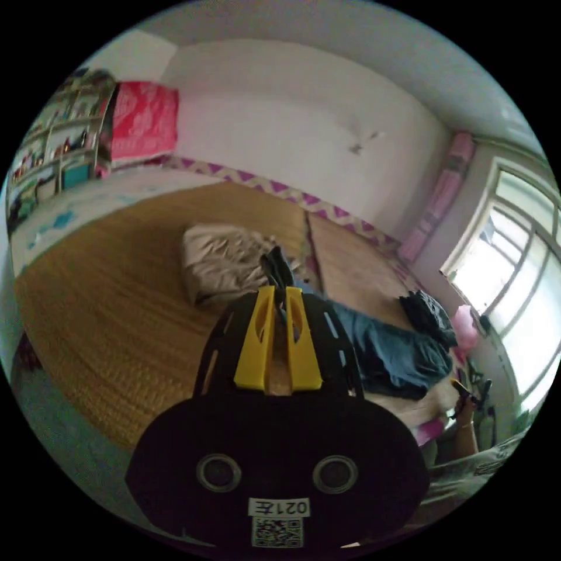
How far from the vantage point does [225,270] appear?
49.7 cm

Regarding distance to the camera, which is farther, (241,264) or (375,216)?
(375,216)

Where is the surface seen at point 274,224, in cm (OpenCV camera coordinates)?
(-6.4, -40.6, 107.0)

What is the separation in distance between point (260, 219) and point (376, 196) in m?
1.723

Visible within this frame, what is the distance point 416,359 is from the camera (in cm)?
58.2

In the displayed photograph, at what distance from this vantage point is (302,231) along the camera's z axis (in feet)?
3.909

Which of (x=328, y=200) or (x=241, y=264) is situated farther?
(x=328, y=200)

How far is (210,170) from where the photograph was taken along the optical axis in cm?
170.4

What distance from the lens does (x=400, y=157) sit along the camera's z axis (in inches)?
55.90

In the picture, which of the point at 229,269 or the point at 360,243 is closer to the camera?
the point at 229,269

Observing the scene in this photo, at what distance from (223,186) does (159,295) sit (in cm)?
154.8

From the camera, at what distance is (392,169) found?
5.064 feet

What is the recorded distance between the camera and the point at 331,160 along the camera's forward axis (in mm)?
1614

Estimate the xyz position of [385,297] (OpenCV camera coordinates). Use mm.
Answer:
(653, 77, 942)

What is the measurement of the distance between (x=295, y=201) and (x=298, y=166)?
44.8 cm

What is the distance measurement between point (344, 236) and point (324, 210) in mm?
615

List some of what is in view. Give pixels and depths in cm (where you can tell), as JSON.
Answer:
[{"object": "red cloth", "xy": [146, 120]}, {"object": "blue jeans", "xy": [385, 345], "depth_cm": 58.7}, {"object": "window", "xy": [514, 280]}, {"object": "woven mat", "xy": [117, 304]}, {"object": "folded beige garment", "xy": [222, 263], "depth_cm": 52.7}]

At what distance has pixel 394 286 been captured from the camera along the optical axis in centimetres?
117.8
